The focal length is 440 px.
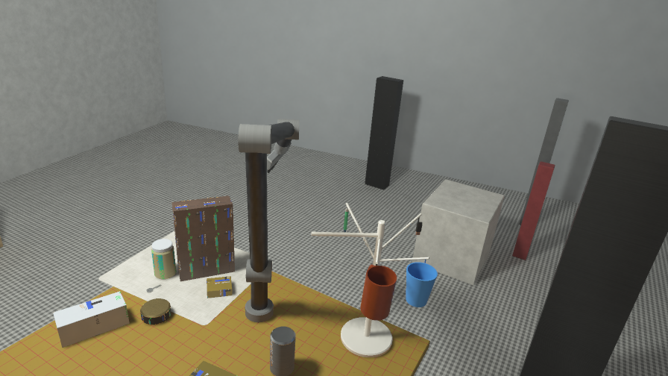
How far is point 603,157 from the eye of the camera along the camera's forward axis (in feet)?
4.922

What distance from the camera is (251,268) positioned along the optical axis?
1.290m

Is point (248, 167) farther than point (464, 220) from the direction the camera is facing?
No

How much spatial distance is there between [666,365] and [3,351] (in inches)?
109.02

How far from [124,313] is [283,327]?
49.0 cm

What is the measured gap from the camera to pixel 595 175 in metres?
1.532

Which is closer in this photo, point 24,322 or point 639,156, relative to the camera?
point 639,156

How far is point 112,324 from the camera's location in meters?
1.281

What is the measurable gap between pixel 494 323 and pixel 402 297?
0.509 metres

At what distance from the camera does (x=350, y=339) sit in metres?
1.300

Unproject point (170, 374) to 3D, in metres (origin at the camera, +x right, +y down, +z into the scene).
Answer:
(-0.428, 0.489, 1.161)

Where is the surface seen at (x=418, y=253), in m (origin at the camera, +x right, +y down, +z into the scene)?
(0.534, 0.412, 2.802)

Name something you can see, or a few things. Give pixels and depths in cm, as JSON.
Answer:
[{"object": "cup", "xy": [418, 286], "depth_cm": 108.8}, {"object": "box", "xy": [204, 237], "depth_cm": 146.8}, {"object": "mug", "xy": [378, 294], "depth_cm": 97.5}]

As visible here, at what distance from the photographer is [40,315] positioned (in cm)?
220.8

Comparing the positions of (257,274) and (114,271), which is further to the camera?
(114,271)

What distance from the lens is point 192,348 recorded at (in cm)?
124.8

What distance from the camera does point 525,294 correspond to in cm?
264.4

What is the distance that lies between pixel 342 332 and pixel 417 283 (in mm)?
357
